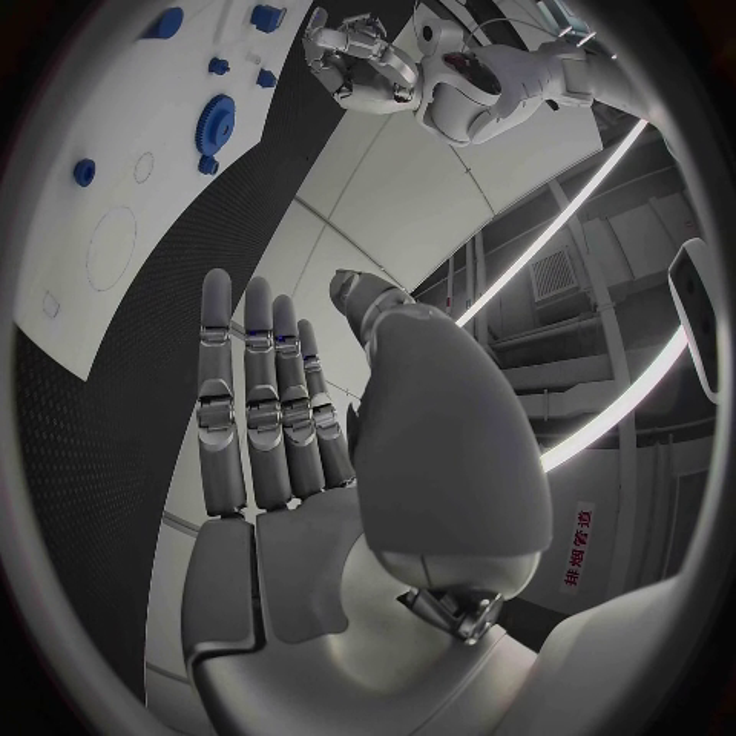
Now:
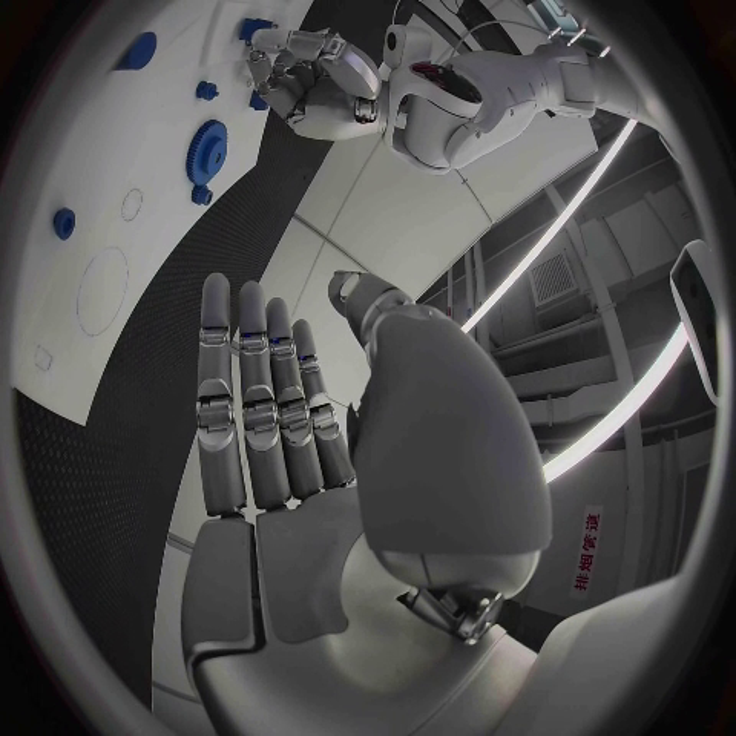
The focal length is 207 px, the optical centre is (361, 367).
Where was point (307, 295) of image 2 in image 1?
[307, 278]
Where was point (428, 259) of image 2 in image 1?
[429, 247]
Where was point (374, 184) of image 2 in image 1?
[377, 169]
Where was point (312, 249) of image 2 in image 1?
[312, 232]
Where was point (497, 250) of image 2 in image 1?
[499, 243]
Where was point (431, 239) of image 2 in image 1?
[432, 227]
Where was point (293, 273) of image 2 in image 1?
[293, 255]
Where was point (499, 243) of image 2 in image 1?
[501, 236]
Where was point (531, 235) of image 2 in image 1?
[533, 230]
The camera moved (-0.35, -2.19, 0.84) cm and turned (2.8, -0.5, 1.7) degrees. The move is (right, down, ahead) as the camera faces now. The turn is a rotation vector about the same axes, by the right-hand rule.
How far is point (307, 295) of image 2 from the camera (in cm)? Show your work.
In image 1: (307, 278)
Lens distortion: too large to triangulate
Estimated depth ≈ 170.6 cm
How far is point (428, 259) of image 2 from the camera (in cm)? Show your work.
In image 1: (429, 247)
Lens distortion: too large to triangulate
Estimated depth ≈ 163.1 cm
